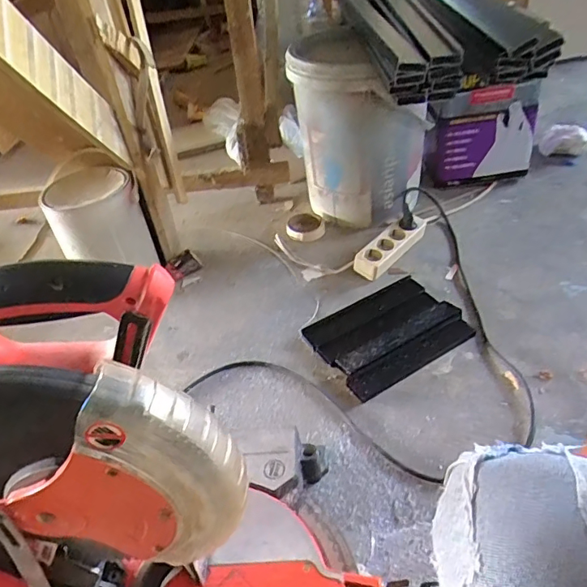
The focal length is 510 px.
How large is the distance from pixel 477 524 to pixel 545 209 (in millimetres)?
963

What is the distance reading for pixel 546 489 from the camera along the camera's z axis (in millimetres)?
266

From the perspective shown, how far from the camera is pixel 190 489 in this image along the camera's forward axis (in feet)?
1.18

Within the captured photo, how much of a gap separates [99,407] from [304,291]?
2.371ft

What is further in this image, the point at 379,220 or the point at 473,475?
the point at 379,220

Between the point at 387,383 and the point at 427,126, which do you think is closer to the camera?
the point at 387,383

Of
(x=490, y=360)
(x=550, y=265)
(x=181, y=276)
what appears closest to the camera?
(x=490, y=360)

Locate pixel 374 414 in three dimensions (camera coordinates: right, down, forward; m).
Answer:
(0.123, 0.184, 0.770)

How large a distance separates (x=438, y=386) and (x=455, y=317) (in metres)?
0.15

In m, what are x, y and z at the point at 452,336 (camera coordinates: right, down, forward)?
(0.272, 0.073, 0.870)

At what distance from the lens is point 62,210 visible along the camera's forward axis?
922mm

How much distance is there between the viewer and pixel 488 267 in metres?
1.01

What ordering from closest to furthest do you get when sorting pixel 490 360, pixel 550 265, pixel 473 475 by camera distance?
pixel 473 475 < pixel 490 360 < pixel 550 265

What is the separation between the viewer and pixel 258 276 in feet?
3.51

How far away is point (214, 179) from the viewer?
1.21 m

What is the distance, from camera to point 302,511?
2.051ft

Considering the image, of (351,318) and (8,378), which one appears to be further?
(351,318)

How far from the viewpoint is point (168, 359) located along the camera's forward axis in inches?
35.22

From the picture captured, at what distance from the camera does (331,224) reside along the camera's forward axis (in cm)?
118.1

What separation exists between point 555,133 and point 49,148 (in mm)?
1151

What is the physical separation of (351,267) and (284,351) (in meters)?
0.24

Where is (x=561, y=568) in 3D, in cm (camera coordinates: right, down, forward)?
(12.7, 13.1, 24.0)

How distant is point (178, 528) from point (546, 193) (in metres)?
1.06
